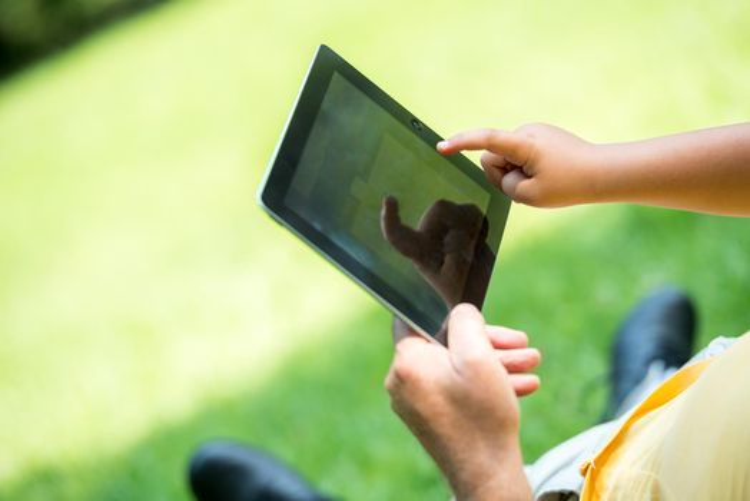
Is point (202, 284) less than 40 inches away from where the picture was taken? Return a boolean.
false

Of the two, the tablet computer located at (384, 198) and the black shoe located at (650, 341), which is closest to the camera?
the tablet computer

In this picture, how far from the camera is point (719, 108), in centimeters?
178.8 centimeters

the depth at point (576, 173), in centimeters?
94.3 centimeters

